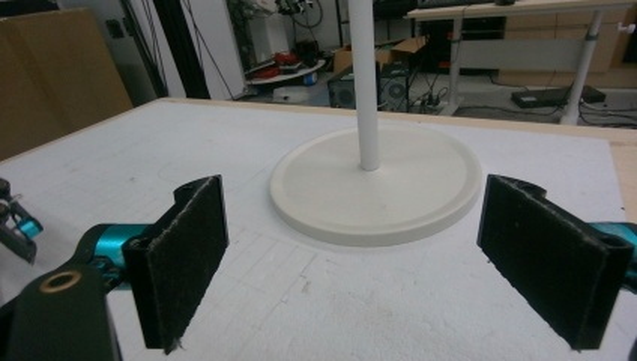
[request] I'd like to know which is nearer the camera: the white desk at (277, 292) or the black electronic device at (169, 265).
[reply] the black electronic device
